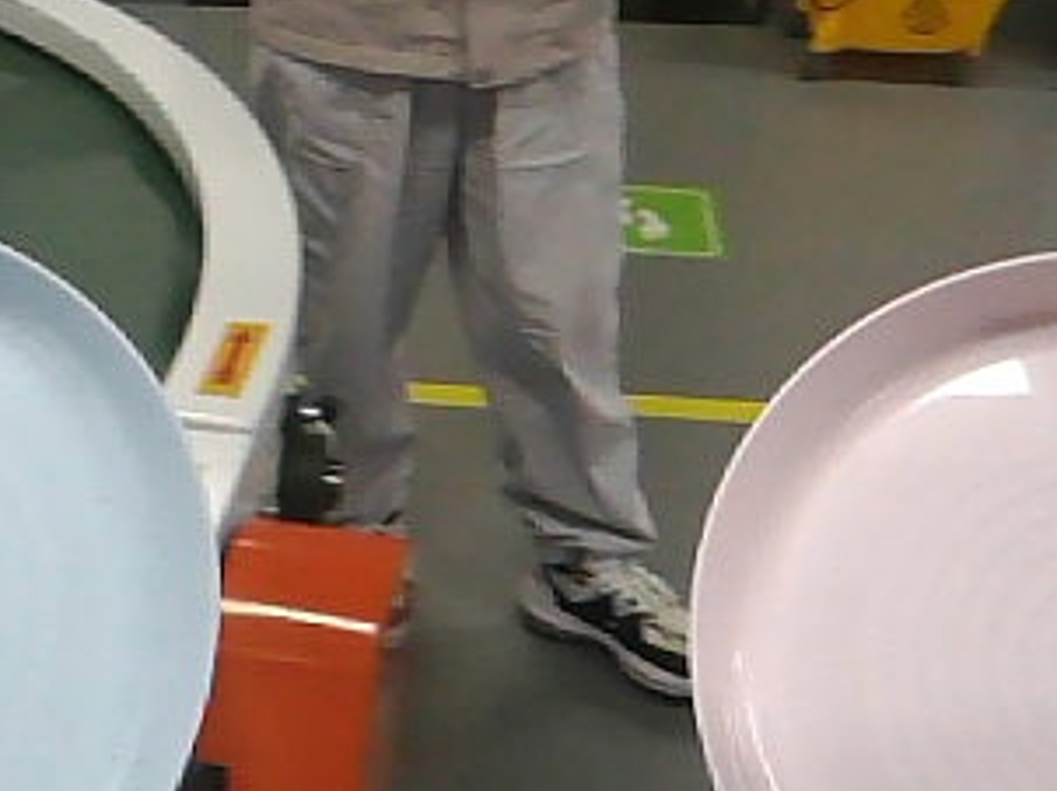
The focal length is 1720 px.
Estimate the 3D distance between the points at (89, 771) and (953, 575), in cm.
20.0
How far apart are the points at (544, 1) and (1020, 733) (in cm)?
127.6
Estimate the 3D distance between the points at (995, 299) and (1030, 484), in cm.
4.4
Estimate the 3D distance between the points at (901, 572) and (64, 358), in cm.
20.2
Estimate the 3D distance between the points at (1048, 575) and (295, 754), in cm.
46.4
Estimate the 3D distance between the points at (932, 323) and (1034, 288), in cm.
2.4
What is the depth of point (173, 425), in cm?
40.3
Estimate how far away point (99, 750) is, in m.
0.384
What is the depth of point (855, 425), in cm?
41.0
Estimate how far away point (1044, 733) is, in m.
0.369
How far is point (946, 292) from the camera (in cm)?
40.4
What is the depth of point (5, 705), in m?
0.386
